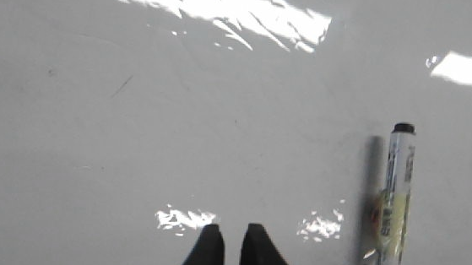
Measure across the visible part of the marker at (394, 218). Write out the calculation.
Physical size ≈ 1.7 cm
Endpoints: (379, 217), (406, 220)
Size in the image = √((406 - 379)² + (220 - 217)²) = 27 px
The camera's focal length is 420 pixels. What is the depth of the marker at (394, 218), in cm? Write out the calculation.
Distance = focal length × physical size / size in the image = 420 × 1.7 / 27 = 26.4 cm
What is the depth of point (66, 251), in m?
0.210
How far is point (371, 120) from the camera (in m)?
0.298
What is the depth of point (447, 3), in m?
0.333
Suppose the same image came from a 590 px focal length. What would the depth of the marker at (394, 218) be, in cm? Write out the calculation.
Distance = focal length × physical size / size in the image = 590 × 1.7 / 27 = 37.1 cm
